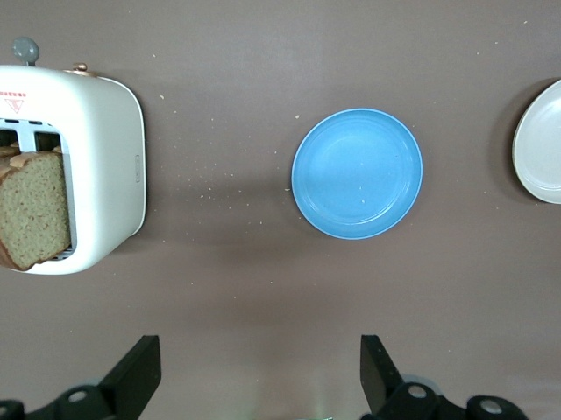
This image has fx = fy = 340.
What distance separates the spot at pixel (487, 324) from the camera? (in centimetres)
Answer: 62.3 cm.
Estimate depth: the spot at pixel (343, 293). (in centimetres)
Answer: 58.9 cm.
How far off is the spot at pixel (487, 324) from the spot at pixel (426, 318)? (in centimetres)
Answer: 12.0 cm.
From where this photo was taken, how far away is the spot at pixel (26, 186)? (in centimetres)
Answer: 31.7 cm.
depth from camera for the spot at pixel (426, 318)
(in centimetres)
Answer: 61.2 cm.
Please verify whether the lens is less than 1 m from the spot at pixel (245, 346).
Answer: Yep.
